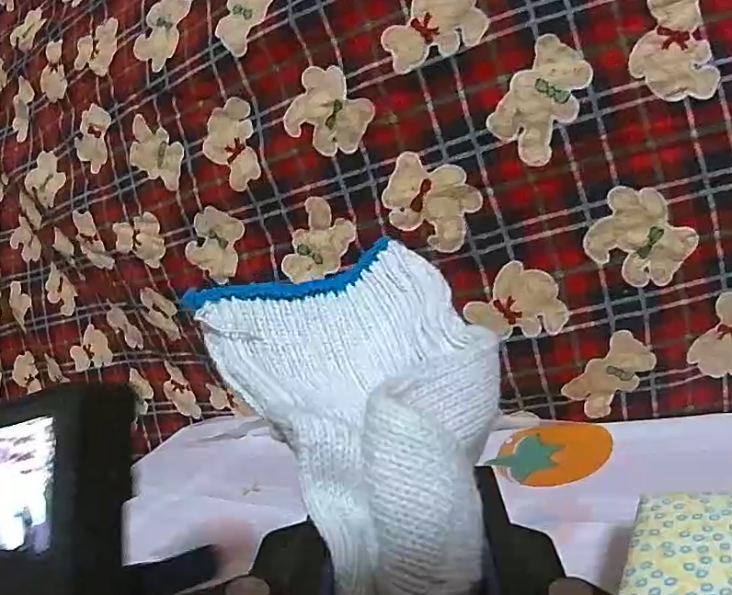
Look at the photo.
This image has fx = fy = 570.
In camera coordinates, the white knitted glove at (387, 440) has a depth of 9.2 cm.
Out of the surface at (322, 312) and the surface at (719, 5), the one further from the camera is the surface at (719, 5).
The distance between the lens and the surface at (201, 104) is 45.2 cm.
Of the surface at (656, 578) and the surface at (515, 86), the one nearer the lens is the surface at (656, 578).
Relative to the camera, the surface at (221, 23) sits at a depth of 42.1 cm.
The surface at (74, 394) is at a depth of 15.6 cm.
